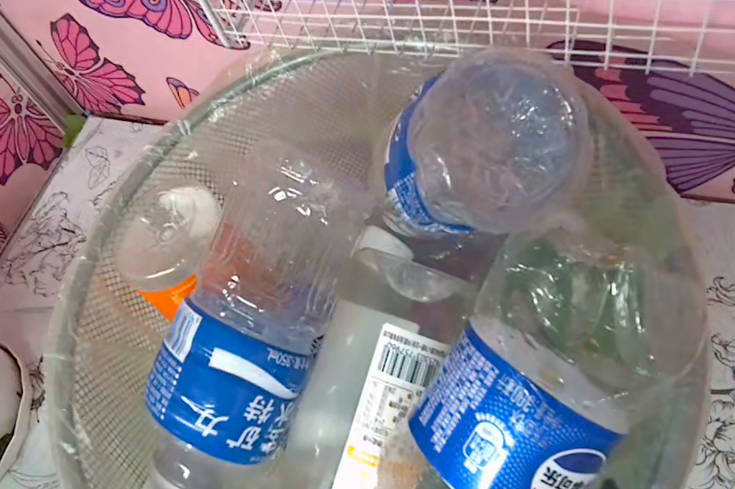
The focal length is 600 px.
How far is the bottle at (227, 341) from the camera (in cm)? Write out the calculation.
Real size ≈ 5.9 cm
Endpoints: (174, 318), (307, 376)
Size in pixels = √((307 - 174)² + (376 - 318)²) = 145 px
Depth = focal length × real size / size in pixels = 600 × 5.9 / 145 = 24.4 cm
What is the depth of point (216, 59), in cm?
61.8
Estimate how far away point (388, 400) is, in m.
0.238
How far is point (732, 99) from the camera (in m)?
0.421
